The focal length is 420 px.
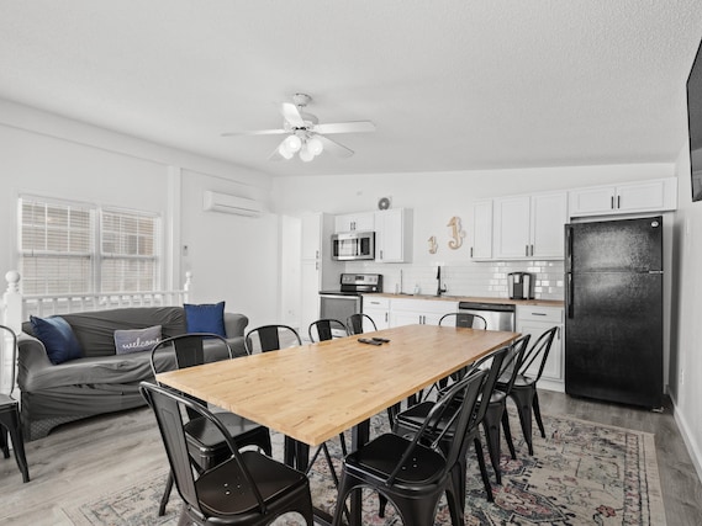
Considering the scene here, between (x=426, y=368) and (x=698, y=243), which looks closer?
(x=426, y=368)

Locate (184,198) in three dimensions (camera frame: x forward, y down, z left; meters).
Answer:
(5.45, -0.85, 2.20)

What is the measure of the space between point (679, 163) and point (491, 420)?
3419mm

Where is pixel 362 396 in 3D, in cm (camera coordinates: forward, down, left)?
(169, 54, -4)

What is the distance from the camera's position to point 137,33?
251cm

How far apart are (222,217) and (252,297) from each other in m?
1.33

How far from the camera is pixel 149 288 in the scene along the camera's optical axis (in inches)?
202

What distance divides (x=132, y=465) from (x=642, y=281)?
4399mm

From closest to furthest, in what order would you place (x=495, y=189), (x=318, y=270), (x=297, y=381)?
(x=297, y=381), (x=495, y=189), (x=318, y=270)

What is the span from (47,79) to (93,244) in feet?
6.27

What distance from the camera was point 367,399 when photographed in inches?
64.5

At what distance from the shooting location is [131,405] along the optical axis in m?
3.47

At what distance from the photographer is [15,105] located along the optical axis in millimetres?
3841

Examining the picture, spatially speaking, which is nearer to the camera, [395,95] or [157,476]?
[157,476]

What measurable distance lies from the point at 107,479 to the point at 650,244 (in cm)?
463

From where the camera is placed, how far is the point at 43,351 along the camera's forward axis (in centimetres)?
320

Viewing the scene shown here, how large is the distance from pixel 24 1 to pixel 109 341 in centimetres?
283

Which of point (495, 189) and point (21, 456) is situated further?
point (495, 189)

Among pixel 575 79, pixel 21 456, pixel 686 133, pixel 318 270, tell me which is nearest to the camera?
pixel 21 456

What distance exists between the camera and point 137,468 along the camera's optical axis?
8.39ft

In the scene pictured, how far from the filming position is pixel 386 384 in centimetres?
186

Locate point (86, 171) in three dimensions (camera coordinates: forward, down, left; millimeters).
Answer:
(4472, -999, 2892)

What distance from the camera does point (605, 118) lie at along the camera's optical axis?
338cm
